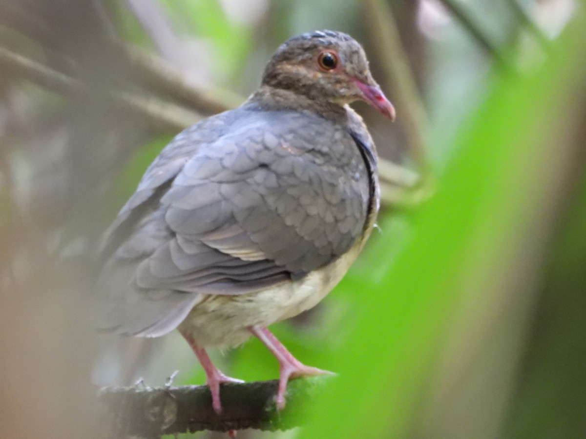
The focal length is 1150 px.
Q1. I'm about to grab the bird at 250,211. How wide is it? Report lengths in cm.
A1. 11.5 cm

